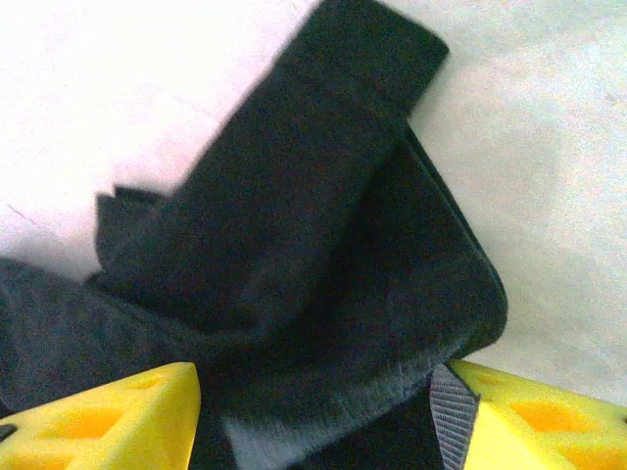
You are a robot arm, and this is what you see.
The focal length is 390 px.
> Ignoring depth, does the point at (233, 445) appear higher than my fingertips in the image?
no
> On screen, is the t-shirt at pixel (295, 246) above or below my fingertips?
above
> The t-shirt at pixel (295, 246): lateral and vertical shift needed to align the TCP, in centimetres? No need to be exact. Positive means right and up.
[-1, 2]
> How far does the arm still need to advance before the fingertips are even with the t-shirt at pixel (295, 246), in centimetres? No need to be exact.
3
